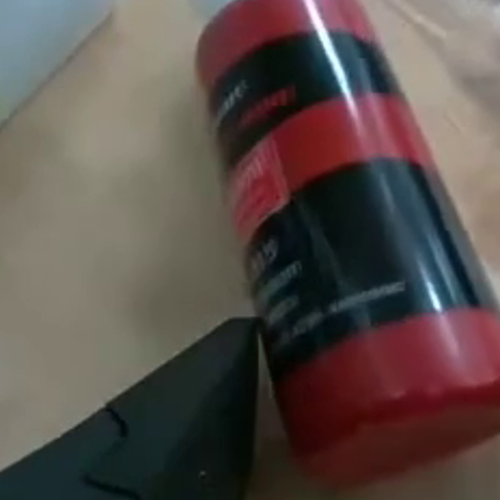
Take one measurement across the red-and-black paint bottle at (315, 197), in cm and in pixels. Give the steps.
Actual size ~ 3.1 cm
Opposite edges: (235, 225), (431, 159)
Size in the image = sqrt((431 - 235)**2 + (225 - 159)**2) = 207 px
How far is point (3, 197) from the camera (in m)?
0.137
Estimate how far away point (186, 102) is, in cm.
14.8
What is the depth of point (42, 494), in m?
0.058
